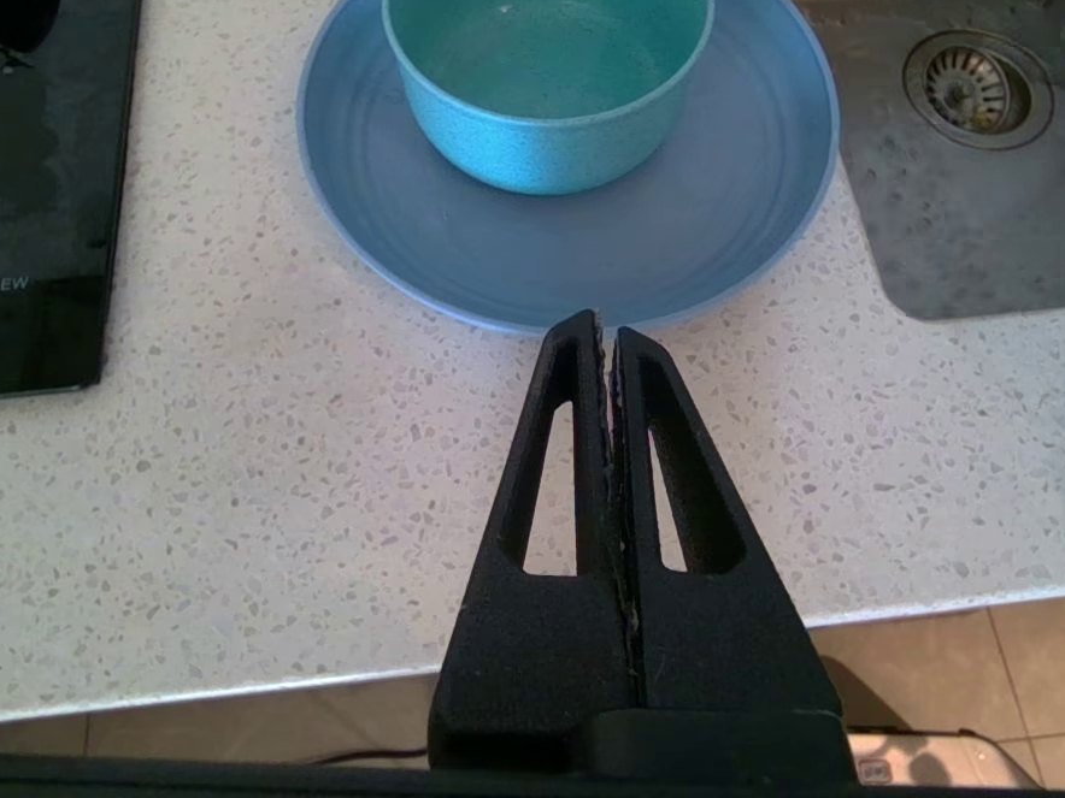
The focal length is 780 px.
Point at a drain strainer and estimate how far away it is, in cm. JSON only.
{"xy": [978, 83], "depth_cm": 34.2}
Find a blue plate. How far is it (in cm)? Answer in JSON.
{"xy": [641, 248], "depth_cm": 29.5}
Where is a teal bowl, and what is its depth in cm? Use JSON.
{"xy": [549, 23], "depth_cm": 32.7}
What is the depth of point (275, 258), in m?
0.302
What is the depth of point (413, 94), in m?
0.276
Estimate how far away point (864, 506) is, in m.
0.268
